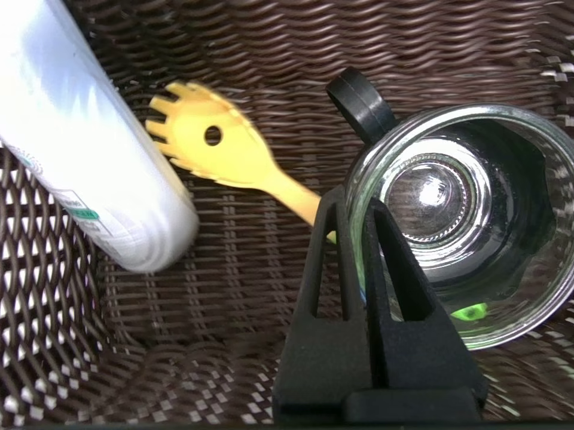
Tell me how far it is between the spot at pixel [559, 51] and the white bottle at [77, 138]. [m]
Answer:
~0.200 m
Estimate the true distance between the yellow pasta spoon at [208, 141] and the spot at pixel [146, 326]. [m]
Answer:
~0.096 m
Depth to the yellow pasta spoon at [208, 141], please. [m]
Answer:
~0.185 m
